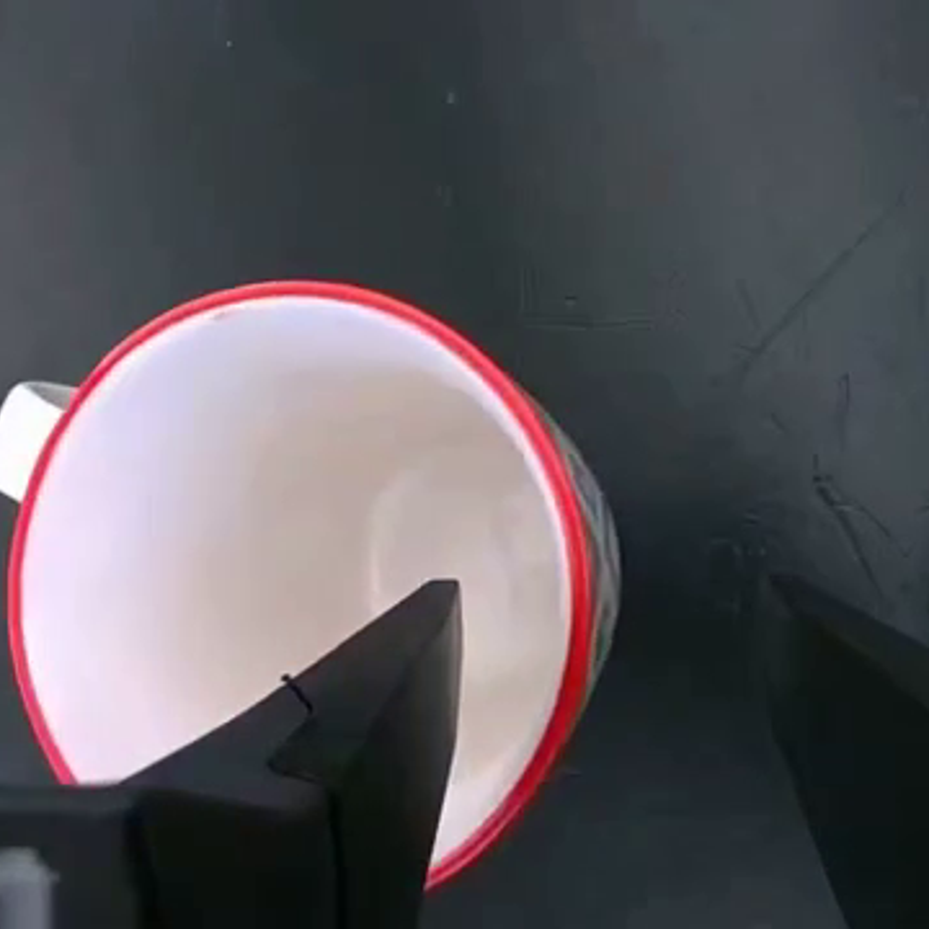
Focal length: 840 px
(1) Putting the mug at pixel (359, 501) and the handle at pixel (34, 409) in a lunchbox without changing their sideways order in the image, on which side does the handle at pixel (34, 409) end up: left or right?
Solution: left
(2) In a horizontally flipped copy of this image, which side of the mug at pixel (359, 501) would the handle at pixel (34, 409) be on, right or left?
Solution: right
